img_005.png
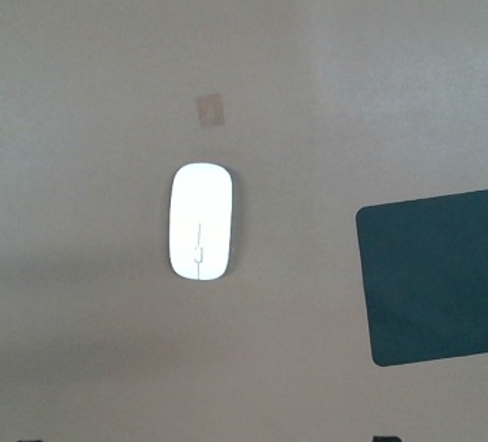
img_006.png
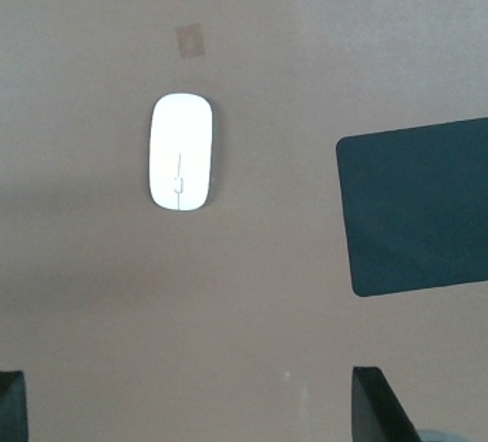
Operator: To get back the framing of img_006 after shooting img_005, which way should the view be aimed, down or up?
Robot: Down
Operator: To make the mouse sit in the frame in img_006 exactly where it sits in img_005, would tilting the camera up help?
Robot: Yes
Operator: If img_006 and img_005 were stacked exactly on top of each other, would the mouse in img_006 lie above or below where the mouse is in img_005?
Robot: Above
